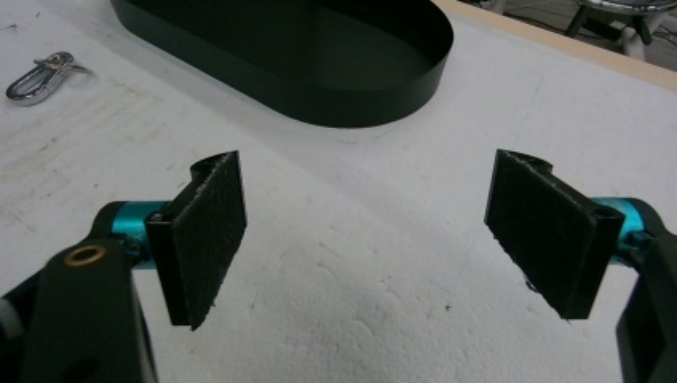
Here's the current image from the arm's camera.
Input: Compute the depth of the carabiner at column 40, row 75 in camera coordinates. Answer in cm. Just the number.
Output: 23.1
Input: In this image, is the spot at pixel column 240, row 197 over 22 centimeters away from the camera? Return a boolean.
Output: False
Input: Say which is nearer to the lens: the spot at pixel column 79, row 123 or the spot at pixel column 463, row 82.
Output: spot at pixel column 79, row 123
